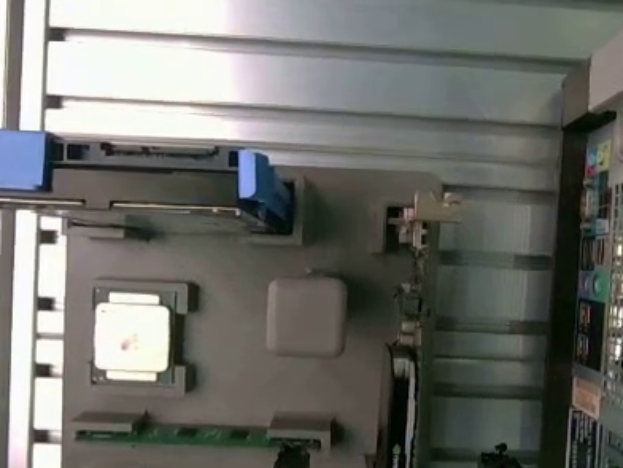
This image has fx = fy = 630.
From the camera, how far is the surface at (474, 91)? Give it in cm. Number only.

37.4

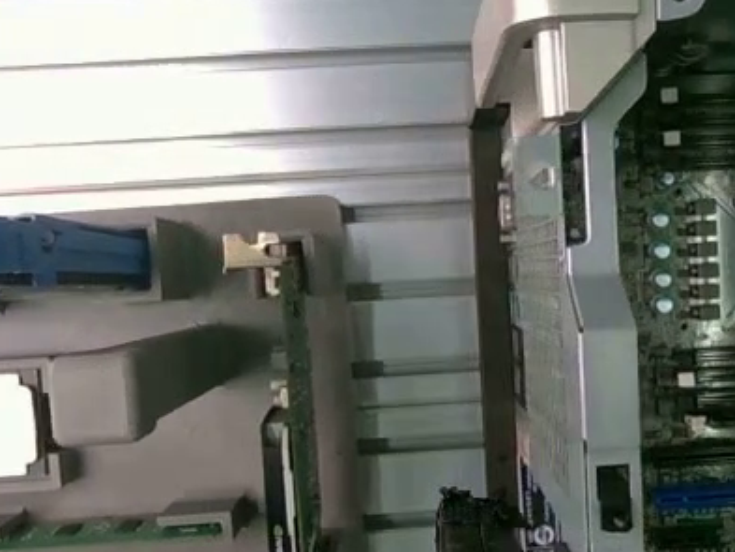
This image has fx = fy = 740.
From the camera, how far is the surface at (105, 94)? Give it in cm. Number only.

38.8

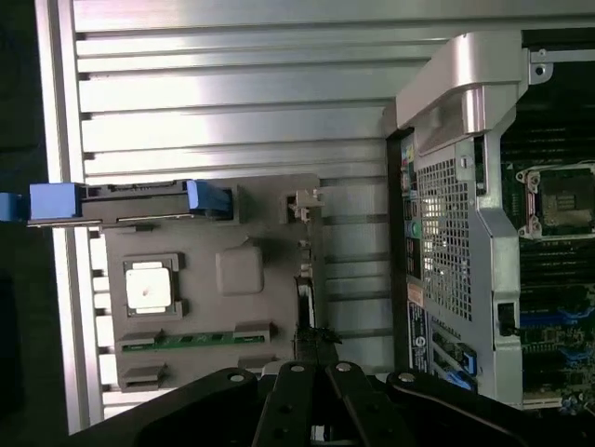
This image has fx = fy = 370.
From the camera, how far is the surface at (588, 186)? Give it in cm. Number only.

36.3

